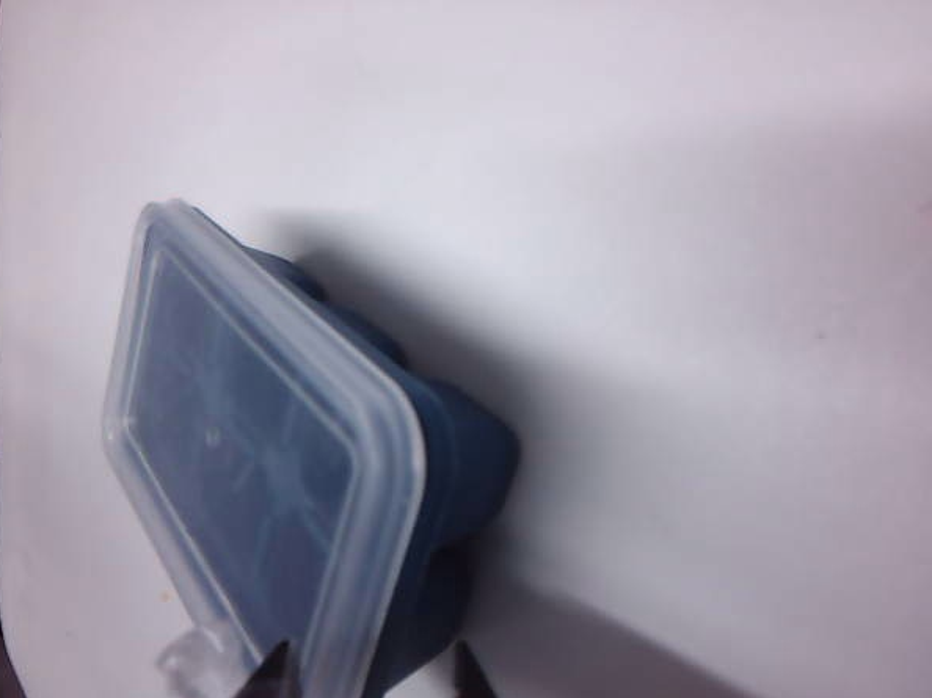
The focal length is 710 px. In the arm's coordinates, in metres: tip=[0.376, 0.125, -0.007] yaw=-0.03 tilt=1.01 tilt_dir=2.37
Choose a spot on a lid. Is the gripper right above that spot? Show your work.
Lid: at (242, 454)
Going straight down, the gripper lands at: (565, 605)
Error right in the picture ≈ -0.053 m
Error up in the picture ≈ 0.023 m
Picture right, in the arm's axes = (cos(yaw), sin(yaw)) = (cos(-0.03), sin(-0.03)) = (1.000, -0.030)
Picture up, in the arm's axes = (-sin(yaw), cos(yaw)) = (0.030, 1.000)
Move = error right × picture right + error up × picture up = -0.053 × (1.000, -0.030) + 0.023 × (0.030, 1.000) = (-0.052, 0.025) m
New position = tip + move = (0.376, 0.125) + (-0.052, 0.025) = (0.324, 0.150) m
Distance to move = √((-0.052)² + 0.025²) = 0.058 m
Lined up (within 0.02 m)? 0.058 ≥ 0.02, so no
